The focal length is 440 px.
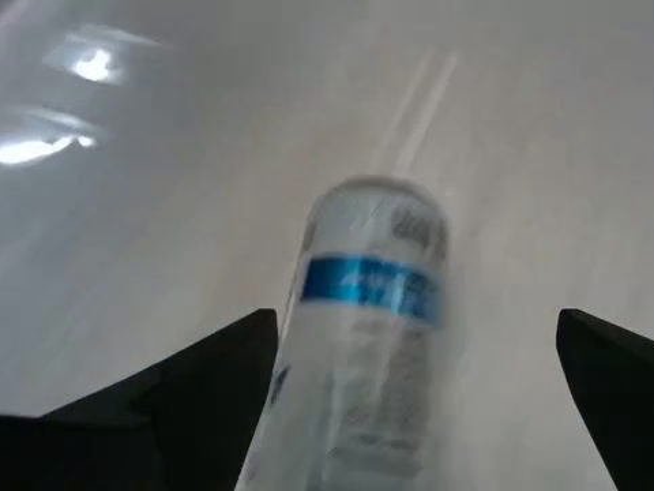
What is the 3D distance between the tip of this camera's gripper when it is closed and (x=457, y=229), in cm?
10.5

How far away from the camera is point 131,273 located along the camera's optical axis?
224 mm

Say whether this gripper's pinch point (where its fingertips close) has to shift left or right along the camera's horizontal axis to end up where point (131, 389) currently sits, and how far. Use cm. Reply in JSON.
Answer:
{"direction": "left", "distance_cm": 5.1}

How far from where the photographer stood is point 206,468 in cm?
7.4

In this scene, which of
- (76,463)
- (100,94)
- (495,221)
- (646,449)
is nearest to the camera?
(76,463)

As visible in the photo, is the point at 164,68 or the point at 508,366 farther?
the point at 164,68

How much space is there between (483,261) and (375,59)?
145mm

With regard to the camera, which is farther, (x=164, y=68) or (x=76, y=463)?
(x=164, y=68)

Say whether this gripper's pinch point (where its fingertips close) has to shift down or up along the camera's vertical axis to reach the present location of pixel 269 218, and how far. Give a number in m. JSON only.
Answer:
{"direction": "up", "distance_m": 0.033}

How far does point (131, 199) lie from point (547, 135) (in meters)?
0.221

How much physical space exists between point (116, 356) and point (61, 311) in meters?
0.040

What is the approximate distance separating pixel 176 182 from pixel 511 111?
0.604ft

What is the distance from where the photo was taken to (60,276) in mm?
231

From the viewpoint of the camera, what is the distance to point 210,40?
0.985 ft

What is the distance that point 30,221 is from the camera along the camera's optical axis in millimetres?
251

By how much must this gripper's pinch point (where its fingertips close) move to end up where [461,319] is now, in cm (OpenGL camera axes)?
(3.5, -1.1, -7.4)

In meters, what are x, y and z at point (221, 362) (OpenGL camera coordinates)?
(-0.018, -0.020, -0.078)

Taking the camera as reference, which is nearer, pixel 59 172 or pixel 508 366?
pixel 508 366

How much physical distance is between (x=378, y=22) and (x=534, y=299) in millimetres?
201

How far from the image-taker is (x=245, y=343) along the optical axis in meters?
0.088

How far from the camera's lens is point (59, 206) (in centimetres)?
25.3

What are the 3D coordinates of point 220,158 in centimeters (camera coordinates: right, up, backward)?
(-5.8, 4.7, -25.0)

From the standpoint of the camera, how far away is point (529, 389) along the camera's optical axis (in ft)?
0.537

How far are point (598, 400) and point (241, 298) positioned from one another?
15.5cm

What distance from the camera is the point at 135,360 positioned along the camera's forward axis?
20.2 centimetres

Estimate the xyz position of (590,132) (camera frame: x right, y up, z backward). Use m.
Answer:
(0.135, 0.058, -0.211)

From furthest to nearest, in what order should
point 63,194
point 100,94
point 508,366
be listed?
point 100,94 > point 63,194 > point 508,366
